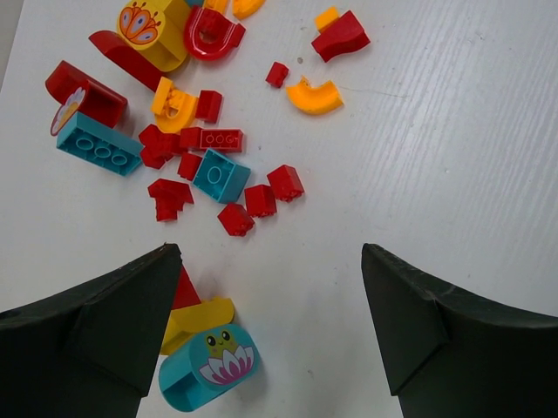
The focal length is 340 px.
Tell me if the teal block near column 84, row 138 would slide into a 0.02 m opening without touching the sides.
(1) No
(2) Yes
1
